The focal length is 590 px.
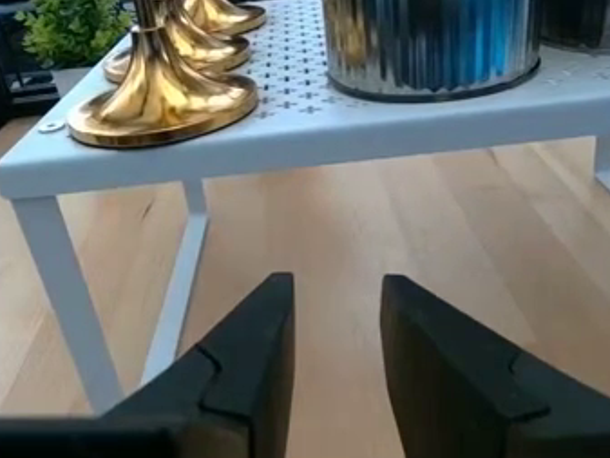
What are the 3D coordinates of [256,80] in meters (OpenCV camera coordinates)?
(-0.019, -0.058, 0.227)

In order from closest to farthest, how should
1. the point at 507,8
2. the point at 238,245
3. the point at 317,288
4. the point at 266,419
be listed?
the point at 266,419, the point at 507,8, the point at 317,288, the point at 238,245

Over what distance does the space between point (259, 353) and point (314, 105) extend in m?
0.14

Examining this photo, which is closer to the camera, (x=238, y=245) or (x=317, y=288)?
(x=317, y=288)

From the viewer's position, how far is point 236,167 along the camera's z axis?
0.599 ft

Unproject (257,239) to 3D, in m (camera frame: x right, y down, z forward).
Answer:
(-0.034, 0.007, 0.416)

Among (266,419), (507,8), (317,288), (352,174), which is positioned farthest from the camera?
(352,174)

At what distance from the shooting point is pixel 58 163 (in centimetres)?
18.0

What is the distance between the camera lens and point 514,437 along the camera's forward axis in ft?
0.19

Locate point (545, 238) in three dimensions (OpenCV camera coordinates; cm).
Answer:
(15.5, 0.5, 38.2)

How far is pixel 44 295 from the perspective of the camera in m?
0.38

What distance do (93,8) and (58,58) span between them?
6.7 cm

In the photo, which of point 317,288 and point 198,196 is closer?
point 317,288

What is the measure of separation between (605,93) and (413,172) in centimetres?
29.7

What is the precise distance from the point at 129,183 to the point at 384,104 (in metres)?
0.09

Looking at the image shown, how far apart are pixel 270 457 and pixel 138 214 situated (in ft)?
1.36

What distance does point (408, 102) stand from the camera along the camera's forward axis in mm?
189

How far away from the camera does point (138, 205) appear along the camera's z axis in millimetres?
481

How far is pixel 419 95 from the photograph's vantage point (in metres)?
0.19

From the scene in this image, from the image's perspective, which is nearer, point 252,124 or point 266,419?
point 266,419

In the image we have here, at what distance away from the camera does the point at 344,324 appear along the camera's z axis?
332mm

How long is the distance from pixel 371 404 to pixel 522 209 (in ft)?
0.67

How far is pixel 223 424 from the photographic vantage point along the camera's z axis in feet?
0.19
